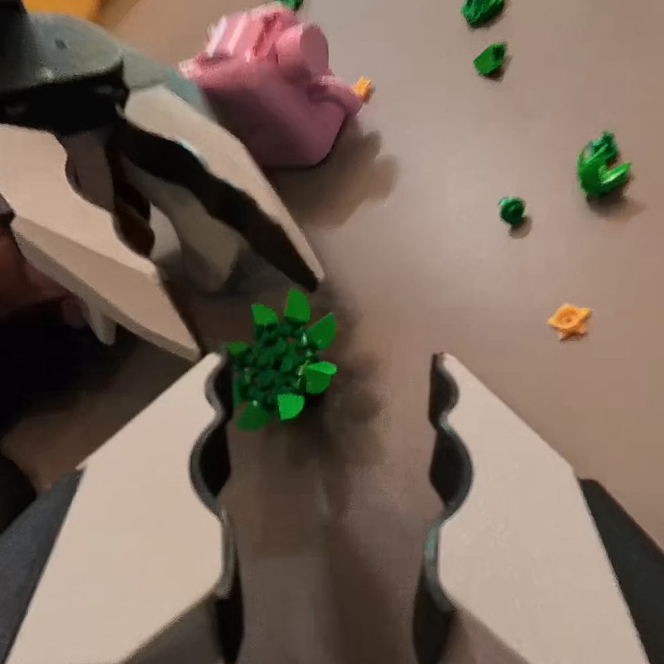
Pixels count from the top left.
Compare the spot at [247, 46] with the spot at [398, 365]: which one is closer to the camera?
The spot at [398, 365] is the nearer one.
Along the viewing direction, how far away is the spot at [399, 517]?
Its depth is about 147 millimeters.
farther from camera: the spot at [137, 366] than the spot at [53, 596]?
Yes
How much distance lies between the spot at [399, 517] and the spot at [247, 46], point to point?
Roughly 176 millimeters.
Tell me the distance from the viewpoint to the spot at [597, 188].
Roughly 154 millimeters.
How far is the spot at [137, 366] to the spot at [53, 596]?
Best guess: 198 millimeters.
